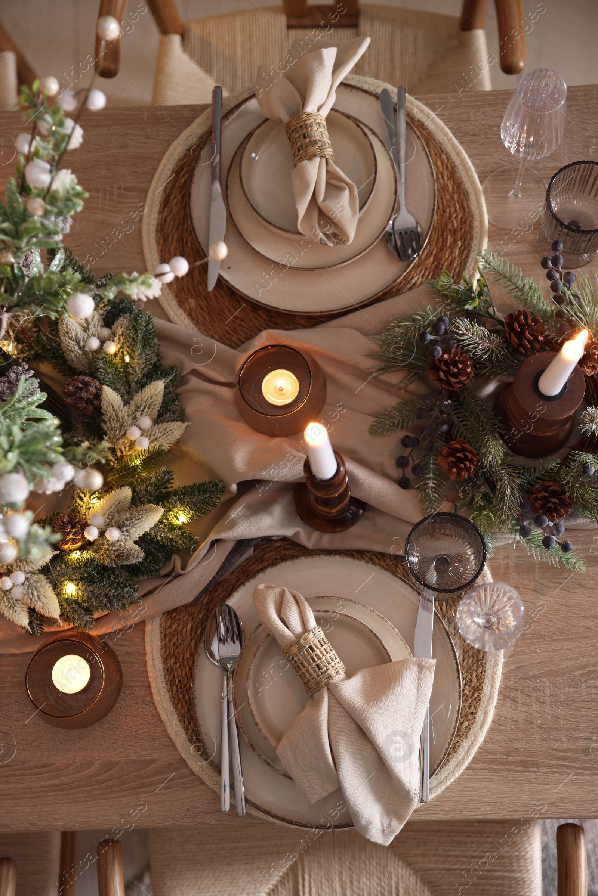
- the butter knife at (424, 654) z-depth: 0.934 m
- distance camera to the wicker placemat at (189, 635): 0.974 m
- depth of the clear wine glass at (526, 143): 1.050 m
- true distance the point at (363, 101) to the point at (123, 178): 0.297 m
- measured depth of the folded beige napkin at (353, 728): 0.885 m
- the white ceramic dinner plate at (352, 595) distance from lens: 0.963 m
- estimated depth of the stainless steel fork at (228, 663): 0.950 m
